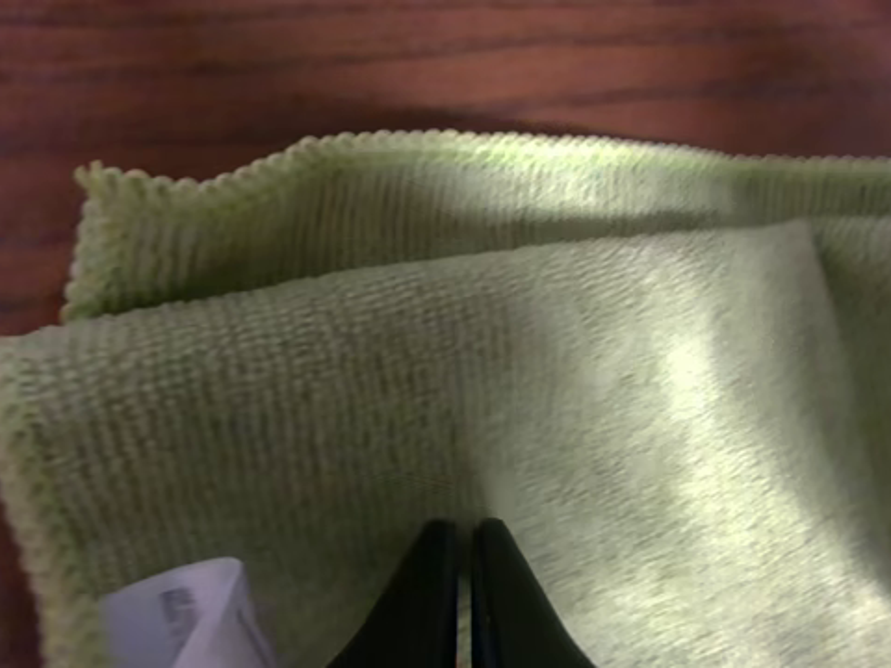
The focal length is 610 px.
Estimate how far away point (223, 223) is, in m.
0.09
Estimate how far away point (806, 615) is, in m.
0.11
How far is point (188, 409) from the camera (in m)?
0.08
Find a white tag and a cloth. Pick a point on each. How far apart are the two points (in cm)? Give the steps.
White tag: at (180, 620), depth ≈ 7.6 cm
Cloth: at (674, 353), depth ≈ 10.3 cm
Gap in the image plane ≈ 8.0 cm
Depth gap = 10.3 - 7.6 = 2.7 cm
Total distance = √(gap in the image plane² + depth gap²) = √(8.0² + 2.7²) = 8.4 cm
